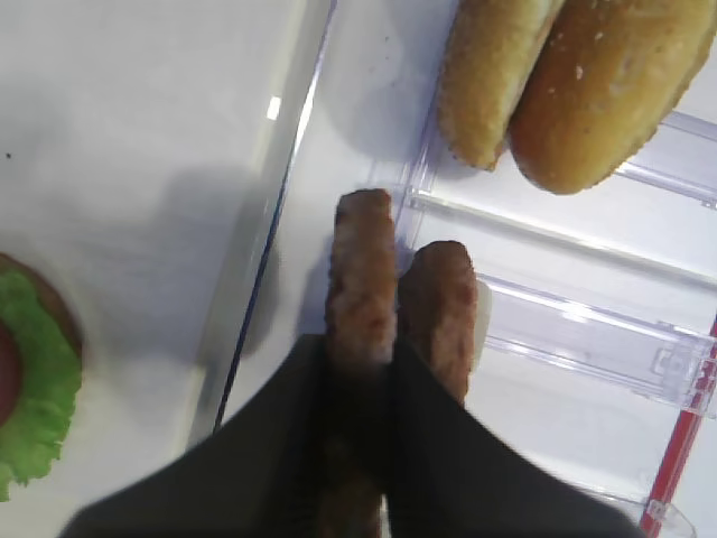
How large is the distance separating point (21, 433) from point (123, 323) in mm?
62

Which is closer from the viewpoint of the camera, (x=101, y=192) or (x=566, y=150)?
(x=566, y=150)

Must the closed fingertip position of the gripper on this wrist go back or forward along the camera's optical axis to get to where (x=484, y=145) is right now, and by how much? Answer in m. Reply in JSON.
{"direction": "forward", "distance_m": 0.054}

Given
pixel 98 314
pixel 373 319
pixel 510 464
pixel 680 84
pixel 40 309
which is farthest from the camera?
pixel 98 314

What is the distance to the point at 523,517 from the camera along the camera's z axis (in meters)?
0.056

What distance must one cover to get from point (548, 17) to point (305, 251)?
14.9 cm

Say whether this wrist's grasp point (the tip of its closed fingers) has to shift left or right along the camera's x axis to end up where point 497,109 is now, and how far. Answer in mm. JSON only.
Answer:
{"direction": "right", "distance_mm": 42}

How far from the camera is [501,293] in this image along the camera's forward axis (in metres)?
0.268

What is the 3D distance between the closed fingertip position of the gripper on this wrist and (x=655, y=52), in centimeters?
12.5

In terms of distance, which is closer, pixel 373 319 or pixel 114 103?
pixel 373 319

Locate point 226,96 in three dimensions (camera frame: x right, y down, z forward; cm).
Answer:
(-6.1, -7.1, 25.0)

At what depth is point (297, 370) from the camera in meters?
0.098

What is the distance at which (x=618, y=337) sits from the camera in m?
0.271

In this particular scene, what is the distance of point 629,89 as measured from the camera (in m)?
0.164

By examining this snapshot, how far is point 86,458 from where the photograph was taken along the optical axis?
0.890ft

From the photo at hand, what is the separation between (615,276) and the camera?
0.267m

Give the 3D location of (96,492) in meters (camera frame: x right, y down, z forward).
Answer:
(-0.131, 0.119, 0.274)

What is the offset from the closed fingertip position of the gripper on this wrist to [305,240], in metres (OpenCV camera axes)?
(-0.027, -0.031, 0.139)

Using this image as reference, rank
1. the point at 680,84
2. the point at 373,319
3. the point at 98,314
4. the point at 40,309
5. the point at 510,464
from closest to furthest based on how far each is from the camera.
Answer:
the point at 510,464 < the point at 373,319 < the point at 680,84 < the point at 40,309 < the point at 98,314

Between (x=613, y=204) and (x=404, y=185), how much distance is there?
10.0 centimetres

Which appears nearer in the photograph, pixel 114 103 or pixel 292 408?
pixel 292 408

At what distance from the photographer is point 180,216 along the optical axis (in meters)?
0.257

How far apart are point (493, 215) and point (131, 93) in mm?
176

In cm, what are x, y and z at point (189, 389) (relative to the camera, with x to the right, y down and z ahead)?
(-8.4, 6.7, 26.8)

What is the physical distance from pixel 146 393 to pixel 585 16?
0.804 ft

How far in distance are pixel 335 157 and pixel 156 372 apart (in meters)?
0.135

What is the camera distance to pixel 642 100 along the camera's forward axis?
164mm
